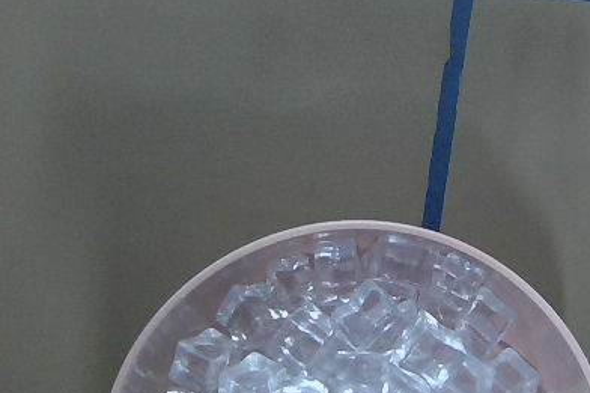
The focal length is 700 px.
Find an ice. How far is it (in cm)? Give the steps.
Location: (200, 357)
Edge pixels: (188, 388), (214, 328)
Span in pixels = √((214 - 188)² + (388 - 328)²) = 65 px
True span ≈ 2.8 cm
Distance from the camera = focal length × true span / span in pixels = 700 × 2.8 / 65 = 30.2 cm
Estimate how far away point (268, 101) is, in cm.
36.2
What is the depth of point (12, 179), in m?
0.361
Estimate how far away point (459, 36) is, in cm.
36.2
